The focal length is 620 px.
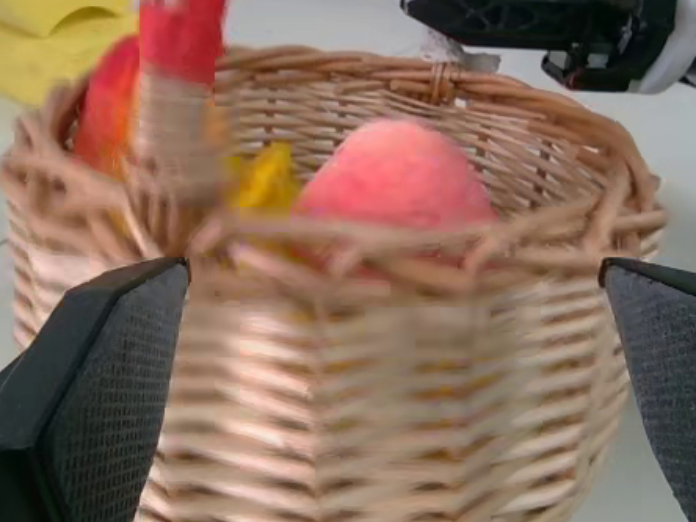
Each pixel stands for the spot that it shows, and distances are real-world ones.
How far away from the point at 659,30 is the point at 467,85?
0.077 m

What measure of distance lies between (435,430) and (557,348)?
36 millimetres

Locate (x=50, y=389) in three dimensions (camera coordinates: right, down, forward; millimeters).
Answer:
(-30, 13, 63)

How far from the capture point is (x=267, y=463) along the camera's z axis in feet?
0.477

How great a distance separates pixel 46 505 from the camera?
0.201 ft

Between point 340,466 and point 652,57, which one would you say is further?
point 652,57

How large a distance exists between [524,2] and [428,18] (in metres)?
0.039

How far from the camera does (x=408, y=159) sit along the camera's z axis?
201 mm

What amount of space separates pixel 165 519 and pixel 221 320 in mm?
66

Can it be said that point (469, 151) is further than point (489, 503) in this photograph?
Yes

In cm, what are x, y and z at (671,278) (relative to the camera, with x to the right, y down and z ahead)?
(4.6, 0.2, 8.8)

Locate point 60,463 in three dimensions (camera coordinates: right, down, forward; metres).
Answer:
(-0.029, 0.020, 0.062)

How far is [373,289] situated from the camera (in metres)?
0.121

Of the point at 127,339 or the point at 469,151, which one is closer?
the point at 127,339

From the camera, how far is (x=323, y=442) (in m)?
0.142

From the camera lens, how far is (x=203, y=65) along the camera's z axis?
11.2 cm

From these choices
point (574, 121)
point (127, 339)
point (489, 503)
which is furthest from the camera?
point (574, 121)

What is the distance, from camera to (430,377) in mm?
137

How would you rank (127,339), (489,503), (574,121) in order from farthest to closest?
(574,121) > (489,503) > (127,339)

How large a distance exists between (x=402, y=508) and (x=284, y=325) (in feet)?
0.205

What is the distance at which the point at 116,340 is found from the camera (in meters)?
0.075

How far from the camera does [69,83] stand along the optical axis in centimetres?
18.5

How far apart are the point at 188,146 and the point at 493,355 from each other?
0.080 m
